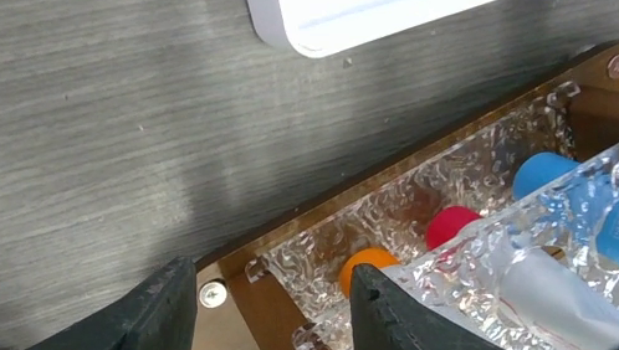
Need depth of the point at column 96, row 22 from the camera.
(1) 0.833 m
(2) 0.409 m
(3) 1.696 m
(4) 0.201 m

4

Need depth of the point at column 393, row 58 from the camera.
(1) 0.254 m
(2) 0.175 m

1

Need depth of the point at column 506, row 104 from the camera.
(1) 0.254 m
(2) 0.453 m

1

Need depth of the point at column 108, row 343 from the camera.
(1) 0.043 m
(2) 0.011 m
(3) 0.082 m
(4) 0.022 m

3

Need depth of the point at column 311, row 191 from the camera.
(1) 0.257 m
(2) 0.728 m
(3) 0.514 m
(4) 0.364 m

1

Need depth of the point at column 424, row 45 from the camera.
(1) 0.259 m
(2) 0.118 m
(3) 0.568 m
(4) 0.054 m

1

